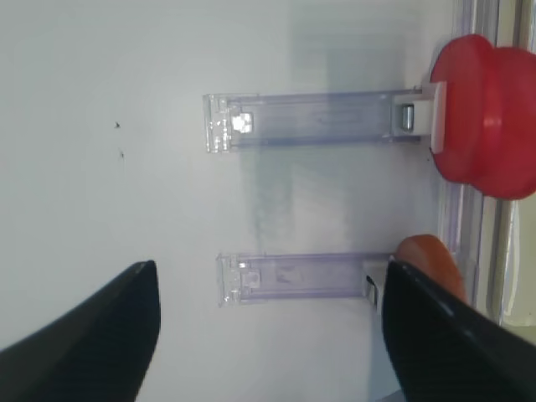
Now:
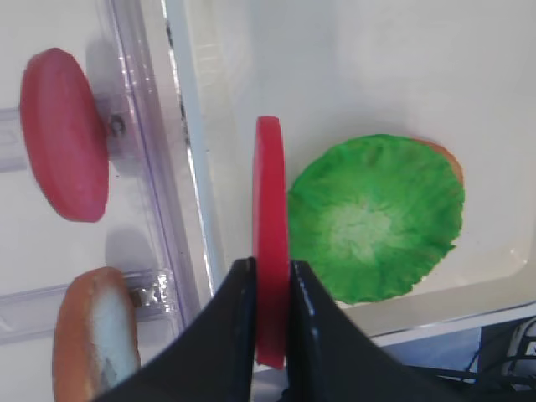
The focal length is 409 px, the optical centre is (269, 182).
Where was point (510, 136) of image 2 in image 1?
out of view
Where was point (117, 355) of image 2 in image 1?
hidden
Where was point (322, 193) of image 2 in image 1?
out of view
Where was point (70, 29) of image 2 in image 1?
[428, 32]
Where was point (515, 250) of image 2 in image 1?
out of view
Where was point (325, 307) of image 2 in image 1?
on the gripper
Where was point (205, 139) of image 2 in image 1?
hidden
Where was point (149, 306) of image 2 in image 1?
hidden
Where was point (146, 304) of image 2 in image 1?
hidden
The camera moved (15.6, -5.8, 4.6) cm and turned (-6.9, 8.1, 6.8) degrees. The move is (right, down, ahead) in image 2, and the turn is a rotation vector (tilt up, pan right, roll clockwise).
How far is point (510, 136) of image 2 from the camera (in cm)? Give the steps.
Same point in image 1: out of view, so can't triangulate
Depth ≈ 28.0 cm
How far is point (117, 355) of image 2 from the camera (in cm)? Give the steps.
Same point in image 1: hidden, so can't triangulate
Depth ≈ 21.7 cm
